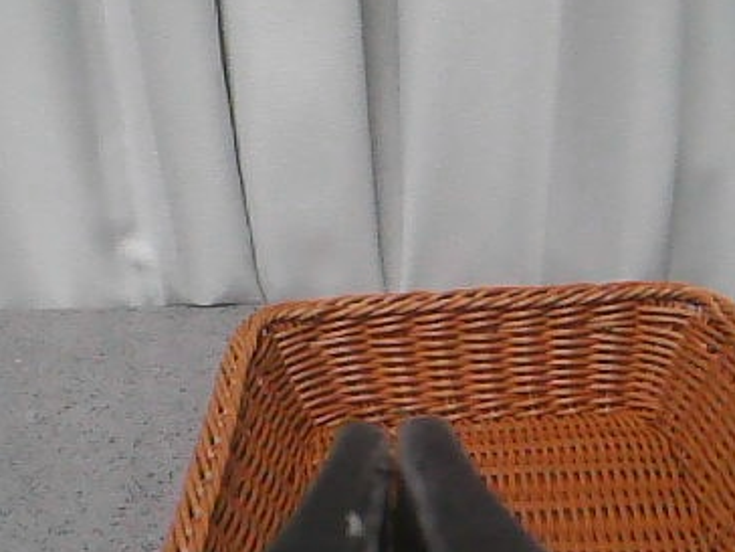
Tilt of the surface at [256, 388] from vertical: 23 degrees
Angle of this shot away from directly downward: 66 degrees
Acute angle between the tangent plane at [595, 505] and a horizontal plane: 3 degrees
